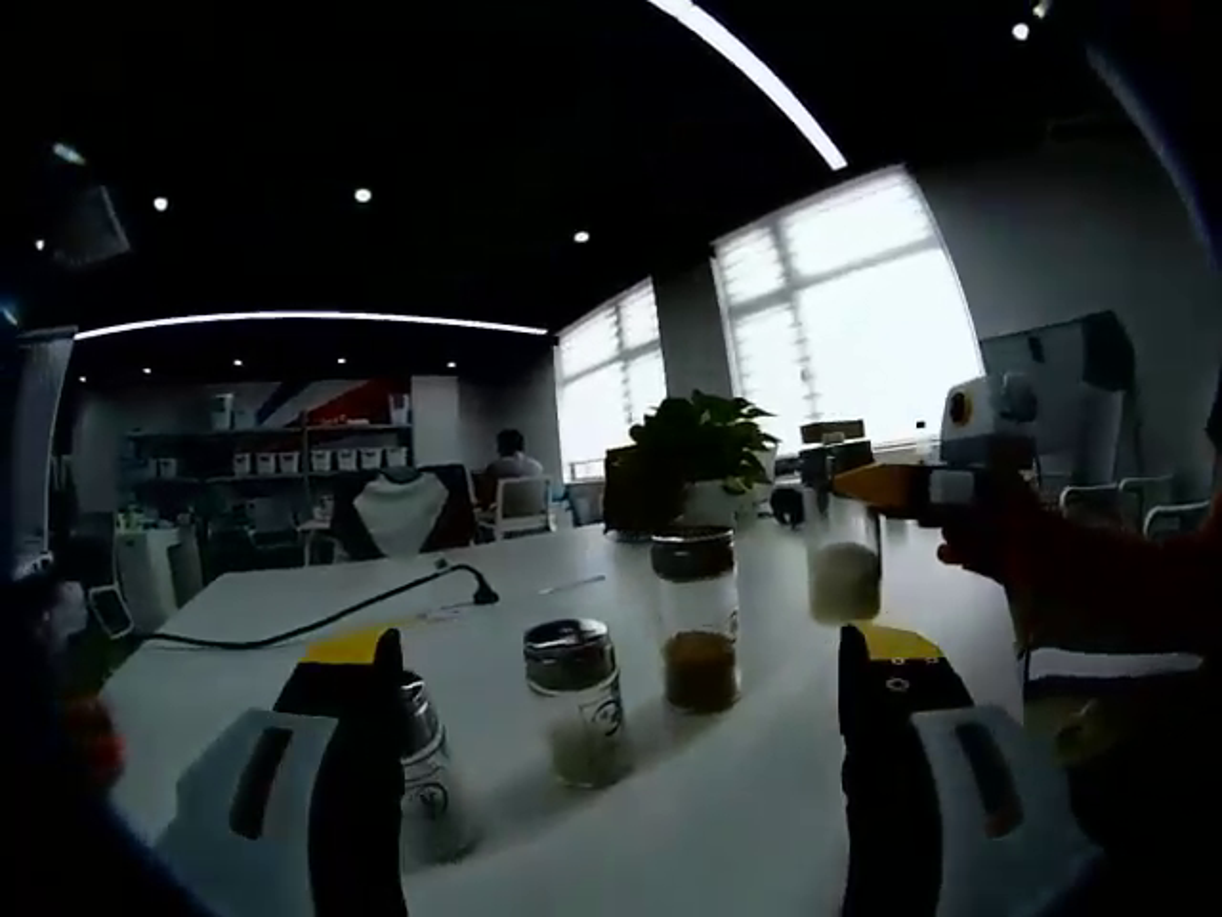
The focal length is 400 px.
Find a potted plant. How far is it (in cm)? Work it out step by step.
Position in the image: (694, 463)
Opposite edges: (625, 459), (758, 456)
Span in pixels = √((758 - 625)² + (459 - 456)²) = 133 px
Actual span ≈ 36.8 cm
Depth = focal length · actual span / span in pixels = 400 · 36.8 / 133 = 110.7 cm
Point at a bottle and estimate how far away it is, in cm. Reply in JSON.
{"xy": [569, 654], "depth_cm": 16.4}
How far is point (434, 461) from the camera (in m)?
4.678
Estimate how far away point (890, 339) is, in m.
1.926
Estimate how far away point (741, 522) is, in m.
0.973
